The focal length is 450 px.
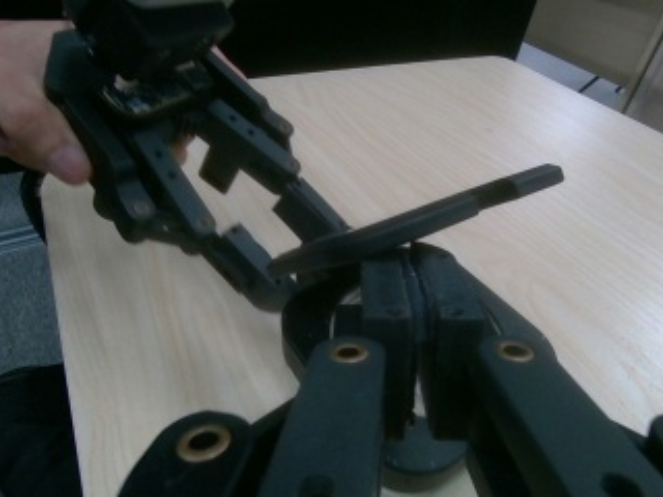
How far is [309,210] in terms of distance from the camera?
0.21 m

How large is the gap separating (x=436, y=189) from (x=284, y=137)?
174 mm

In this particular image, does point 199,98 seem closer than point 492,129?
Yes

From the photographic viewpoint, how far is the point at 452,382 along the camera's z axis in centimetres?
7.3

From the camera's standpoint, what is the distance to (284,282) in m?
0.18

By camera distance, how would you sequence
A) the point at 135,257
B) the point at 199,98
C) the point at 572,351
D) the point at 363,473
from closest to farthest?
the point at 363,473
the point at 199,98
the point at 572,351
the point at 135,257

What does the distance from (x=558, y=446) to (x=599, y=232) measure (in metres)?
0.34

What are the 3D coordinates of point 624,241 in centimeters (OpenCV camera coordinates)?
(22.4, -0.6, 32.7)

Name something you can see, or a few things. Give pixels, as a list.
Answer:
- raised lid [421, 218]

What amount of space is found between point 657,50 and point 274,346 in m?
1.71

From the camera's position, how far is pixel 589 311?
27.0 cm

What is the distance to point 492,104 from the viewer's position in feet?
1.64

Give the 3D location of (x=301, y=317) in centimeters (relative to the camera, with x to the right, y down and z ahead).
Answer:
(-0.9, 2.2, 14.6)

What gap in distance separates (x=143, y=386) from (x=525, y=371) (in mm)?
200

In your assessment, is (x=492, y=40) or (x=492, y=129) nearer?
(x=492, y=129)

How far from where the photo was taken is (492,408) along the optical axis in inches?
2.37

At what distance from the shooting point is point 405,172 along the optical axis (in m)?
0.38

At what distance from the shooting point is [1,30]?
187 mm
